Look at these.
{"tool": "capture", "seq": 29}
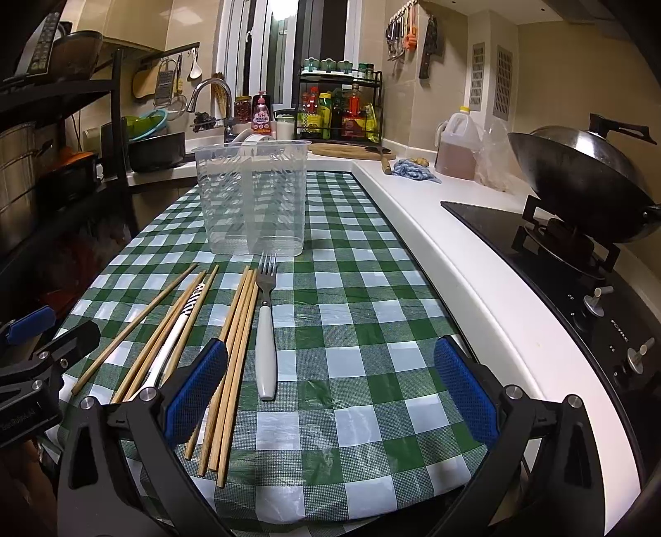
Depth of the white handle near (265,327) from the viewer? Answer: about 24 cm
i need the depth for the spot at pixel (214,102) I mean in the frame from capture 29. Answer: about 105 cm
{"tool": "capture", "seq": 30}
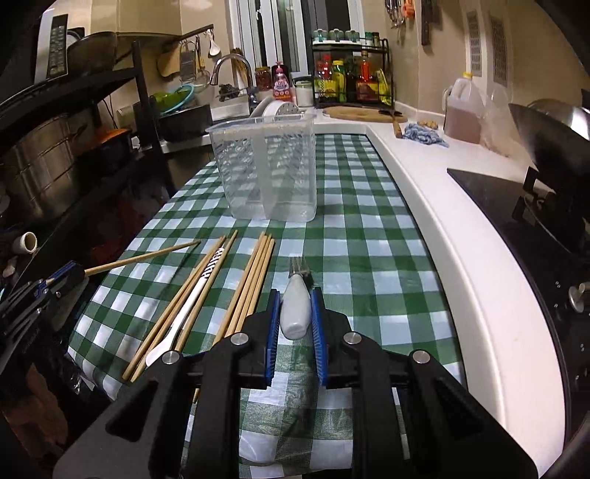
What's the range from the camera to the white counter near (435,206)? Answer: about 25 cm
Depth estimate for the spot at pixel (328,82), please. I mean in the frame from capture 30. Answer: about 89 cm
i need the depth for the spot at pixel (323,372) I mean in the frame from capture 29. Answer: about 20 cm
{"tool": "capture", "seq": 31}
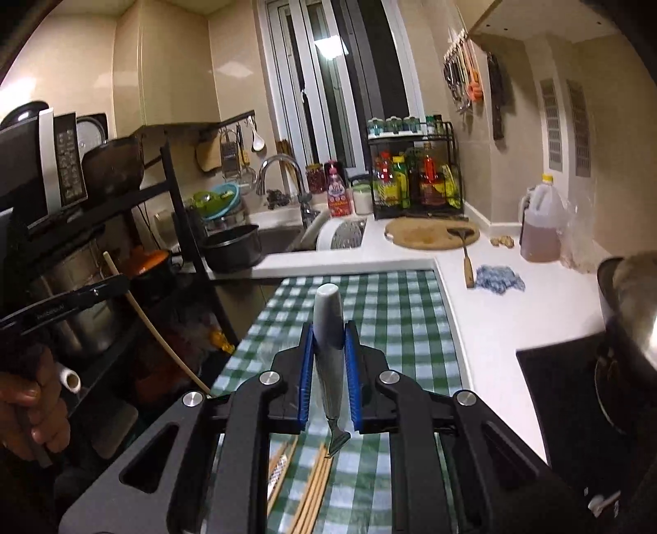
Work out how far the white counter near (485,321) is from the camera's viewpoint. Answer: about 42 cm
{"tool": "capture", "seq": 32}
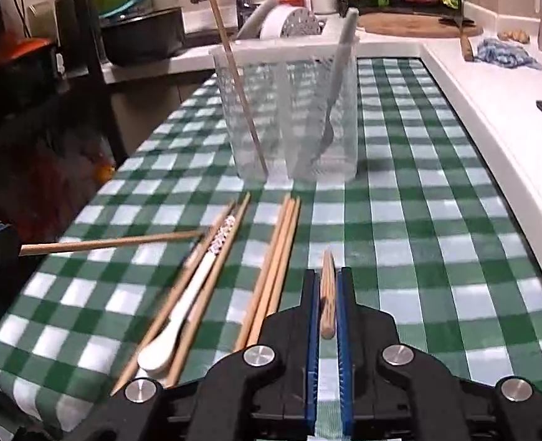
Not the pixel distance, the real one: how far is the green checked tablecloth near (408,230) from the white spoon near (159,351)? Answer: about 24 cm
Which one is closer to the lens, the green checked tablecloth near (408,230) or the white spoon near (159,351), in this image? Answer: the white spoon
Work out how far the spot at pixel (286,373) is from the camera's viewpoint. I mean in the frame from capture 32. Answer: about 8 cm
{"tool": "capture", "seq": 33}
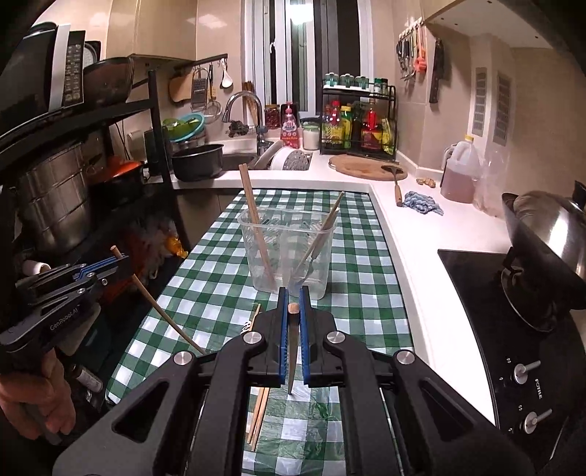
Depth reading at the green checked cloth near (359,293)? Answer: about 41 cm
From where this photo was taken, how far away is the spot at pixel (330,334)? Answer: about 8 cm
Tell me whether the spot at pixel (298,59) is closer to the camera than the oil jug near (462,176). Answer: no
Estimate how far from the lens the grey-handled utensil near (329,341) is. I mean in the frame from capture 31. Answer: about 11 cm
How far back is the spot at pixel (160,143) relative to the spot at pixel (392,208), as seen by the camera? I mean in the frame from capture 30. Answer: about 42 cm
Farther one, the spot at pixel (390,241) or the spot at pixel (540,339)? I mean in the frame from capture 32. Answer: the spot at pixel (390,241)
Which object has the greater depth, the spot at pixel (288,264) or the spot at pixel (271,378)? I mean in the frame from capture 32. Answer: the spot at pixel (288,264)
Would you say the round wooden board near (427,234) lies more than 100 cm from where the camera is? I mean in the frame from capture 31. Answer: no
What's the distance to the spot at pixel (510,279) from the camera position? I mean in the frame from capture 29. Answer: about 23 cm
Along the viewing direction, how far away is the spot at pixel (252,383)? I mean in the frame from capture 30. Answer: about 6 cm
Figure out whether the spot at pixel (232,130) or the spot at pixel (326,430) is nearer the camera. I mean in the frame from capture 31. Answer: the spot at pixel (326,430)
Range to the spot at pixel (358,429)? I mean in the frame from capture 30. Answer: about 4 cm
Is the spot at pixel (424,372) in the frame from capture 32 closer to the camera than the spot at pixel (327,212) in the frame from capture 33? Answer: yes
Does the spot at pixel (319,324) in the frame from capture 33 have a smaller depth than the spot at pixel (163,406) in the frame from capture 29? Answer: no
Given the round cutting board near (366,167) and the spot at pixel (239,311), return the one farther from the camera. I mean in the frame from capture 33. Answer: the round cutting board near (366,167)
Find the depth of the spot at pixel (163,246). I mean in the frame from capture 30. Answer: about 32 cm
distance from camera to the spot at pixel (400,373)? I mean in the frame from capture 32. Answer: about 7 cm
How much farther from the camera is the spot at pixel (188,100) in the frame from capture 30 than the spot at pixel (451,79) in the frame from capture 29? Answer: 34 cm
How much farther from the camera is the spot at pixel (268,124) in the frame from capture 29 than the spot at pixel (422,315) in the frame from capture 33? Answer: 78 cm
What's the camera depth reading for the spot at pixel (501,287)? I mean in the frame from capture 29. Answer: about 22 cm
